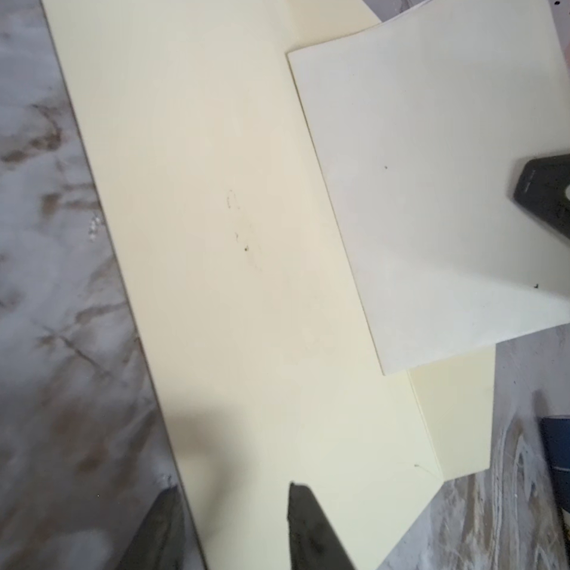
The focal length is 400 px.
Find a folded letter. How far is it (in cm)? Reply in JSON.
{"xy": [433, 174], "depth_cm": 16.1}
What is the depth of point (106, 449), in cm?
9.3
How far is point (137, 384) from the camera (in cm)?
10.0
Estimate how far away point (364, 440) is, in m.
0.143
